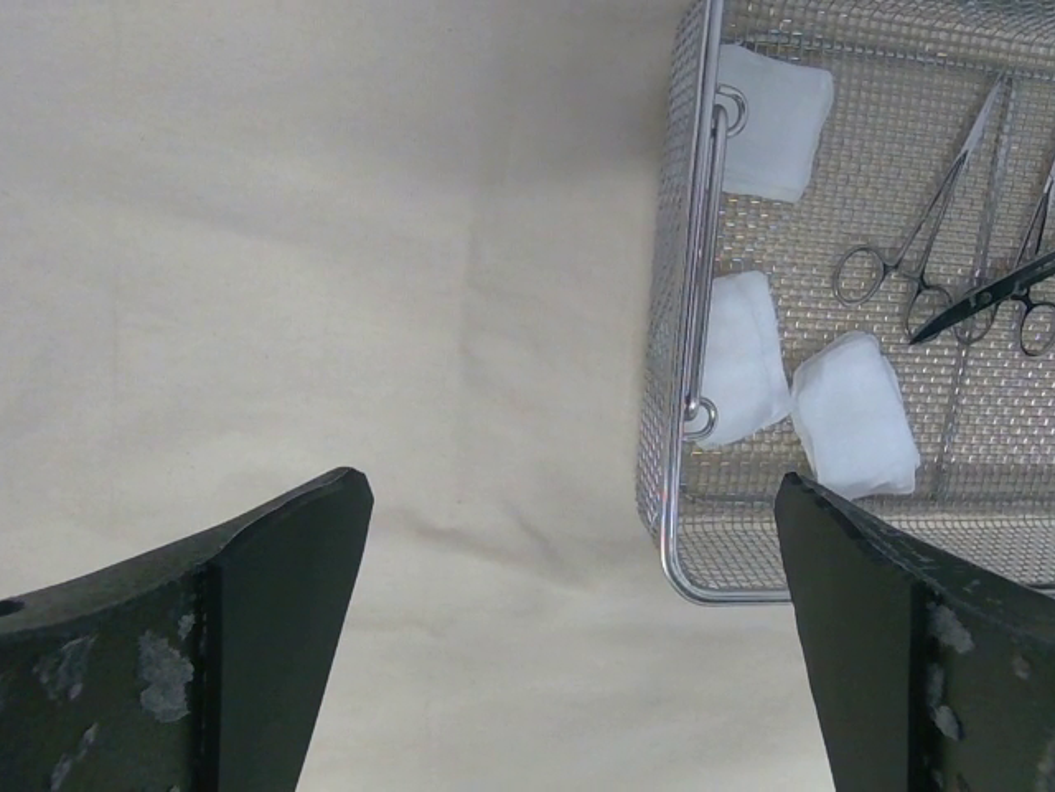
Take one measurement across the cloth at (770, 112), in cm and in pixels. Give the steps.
Physical size ≈ 5.4 cm
Edge pixels: (757, 195), (779, 61)
Size in the image = √((779 − 757)² + (195 − 61)²) = 136 px
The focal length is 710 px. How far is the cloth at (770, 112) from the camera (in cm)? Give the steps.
Depth = focal length × physical size ÷ size in the image = 710 × 5.4 ÷ 136 = 28.2 cm
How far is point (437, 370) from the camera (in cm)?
30.7
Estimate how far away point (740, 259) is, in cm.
31.9
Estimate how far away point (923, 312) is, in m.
0.340
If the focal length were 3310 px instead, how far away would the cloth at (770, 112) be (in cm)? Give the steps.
Depth = focal length × physical size ÷ size in the image = 3310 × 5.4 ÷ 136 = 131.4 cm
